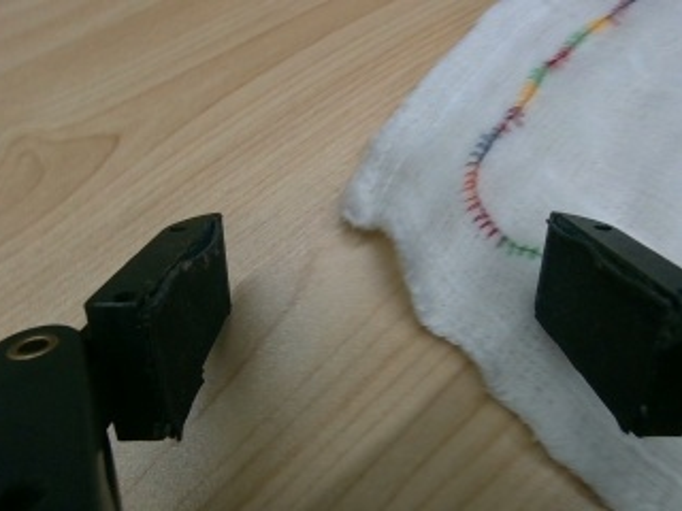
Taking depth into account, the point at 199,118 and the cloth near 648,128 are 0.13 m apart.
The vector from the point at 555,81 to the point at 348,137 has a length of 0.07 m.
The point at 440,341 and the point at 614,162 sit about 0.07 m from each other.
